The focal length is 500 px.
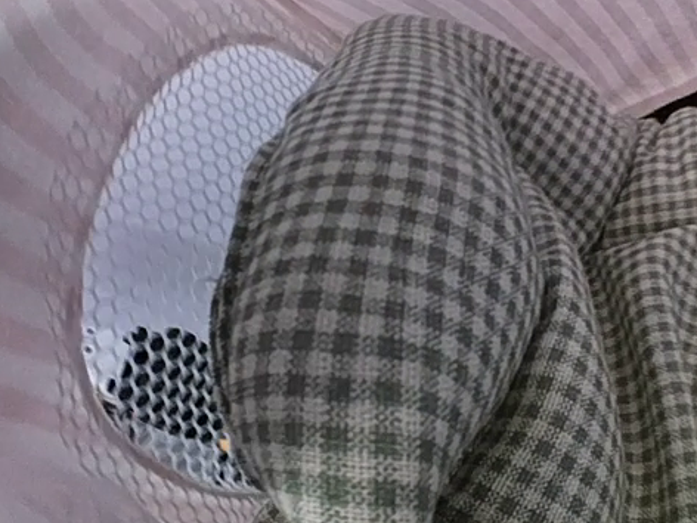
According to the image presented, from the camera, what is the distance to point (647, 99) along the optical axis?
0.270 m

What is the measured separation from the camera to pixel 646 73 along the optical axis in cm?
24.7

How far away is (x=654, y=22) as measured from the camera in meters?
0.207

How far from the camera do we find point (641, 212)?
0.519 ft

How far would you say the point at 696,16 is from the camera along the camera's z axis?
196 mm

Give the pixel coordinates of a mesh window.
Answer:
(154,288)
